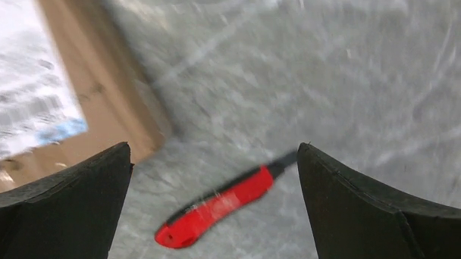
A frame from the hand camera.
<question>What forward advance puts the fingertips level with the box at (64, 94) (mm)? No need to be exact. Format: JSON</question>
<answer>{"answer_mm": 66}</answer>
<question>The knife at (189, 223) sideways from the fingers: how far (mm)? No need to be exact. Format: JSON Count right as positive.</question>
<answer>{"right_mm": -32}</answer>
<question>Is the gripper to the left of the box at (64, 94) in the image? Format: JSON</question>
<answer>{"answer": false}</answer>
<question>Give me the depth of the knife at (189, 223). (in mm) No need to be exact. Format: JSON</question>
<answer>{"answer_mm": 319}</answer>
